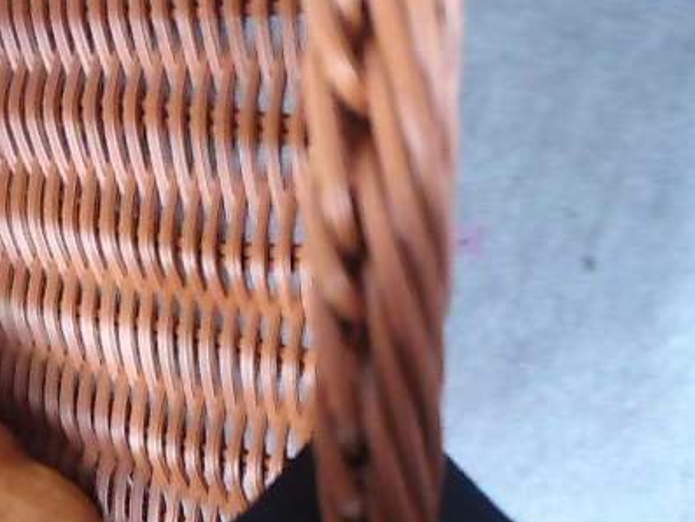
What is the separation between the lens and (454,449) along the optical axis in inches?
9.92

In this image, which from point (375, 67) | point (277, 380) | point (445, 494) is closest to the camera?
point (375, 67)

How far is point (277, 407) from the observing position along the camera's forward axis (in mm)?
173

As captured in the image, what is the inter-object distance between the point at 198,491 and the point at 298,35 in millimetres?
104

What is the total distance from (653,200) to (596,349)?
48 mm

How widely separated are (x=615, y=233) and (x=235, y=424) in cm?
12.3

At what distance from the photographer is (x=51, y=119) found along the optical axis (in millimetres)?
188

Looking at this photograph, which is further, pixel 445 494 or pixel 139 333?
pixel 139 333

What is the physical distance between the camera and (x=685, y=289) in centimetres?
22.9

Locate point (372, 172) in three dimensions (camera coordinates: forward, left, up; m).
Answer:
(0.079, -0.002, 0.009)

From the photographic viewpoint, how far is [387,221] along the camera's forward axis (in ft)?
0.257

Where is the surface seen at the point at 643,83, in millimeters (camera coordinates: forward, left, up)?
(215, -81, 49)

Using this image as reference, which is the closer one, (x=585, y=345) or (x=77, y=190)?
(x=77, y=190)

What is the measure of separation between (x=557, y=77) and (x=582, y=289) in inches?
2.45

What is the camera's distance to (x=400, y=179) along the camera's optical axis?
0.077m

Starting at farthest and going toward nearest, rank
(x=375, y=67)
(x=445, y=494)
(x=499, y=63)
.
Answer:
(x=499, y=63) > (x=445, y=494) > (x=375, y=67)

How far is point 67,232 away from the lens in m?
0.190

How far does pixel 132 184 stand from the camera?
0.598ft

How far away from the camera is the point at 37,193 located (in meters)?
0.192

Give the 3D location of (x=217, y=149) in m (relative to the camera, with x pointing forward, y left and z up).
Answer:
(0.172, 0.028, 0.024)

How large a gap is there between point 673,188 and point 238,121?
126 mm

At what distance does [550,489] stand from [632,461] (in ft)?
0.090

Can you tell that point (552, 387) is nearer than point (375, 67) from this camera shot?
No
